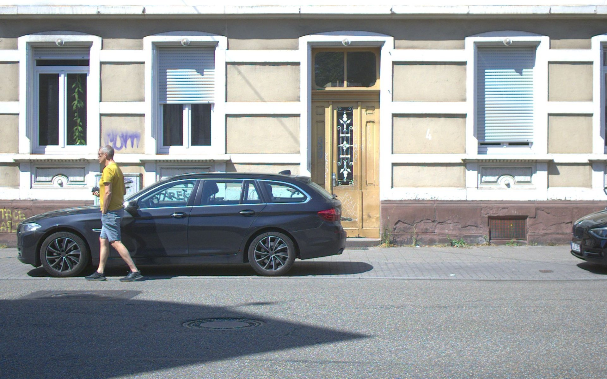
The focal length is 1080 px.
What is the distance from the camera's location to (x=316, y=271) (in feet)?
53.2

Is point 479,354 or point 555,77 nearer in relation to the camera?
point 479,354

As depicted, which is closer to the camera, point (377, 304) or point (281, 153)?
point (377, 304)

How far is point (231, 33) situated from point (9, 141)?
464 cm

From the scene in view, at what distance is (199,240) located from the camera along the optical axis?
50.6 ft

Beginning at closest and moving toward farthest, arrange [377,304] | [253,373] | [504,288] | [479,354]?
[253,373] → [479,354] → [377,304] → [504,288]

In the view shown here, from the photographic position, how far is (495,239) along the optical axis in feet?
65.7

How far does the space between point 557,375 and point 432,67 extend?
12894 millimetres

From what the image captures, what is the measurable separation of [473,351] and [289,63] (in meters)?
12.1

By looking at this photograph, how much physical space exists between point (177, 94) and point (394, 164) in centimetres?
428

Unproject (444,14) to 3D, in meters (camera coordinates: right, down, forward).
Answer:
(2.65, -3.15, 20.01)

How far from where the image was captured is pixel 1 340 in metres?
9.44

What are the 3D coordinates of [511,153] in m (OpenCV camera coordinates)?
(3.96, -0.60, 20.39)

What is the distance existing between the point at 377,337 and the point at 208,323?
1784 mm

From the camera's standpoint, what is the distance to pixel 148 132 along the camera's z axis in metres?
20.3

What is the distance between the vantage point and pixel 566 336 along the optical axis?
9.54 m

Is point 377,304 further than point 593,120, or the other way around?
point 593,120

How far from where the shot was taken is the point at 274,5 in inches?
794

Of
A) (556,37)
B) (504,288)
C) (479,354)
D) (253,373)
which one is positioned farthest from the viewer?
(556,37)

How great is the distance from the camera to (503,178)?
20203mm

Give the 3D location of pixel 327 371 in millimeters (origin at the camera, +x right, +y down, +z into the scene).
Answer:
(186, 1344, 7884)

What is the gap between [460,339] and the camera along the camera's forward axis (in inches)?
369

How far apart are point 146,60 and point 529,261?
26.2ft
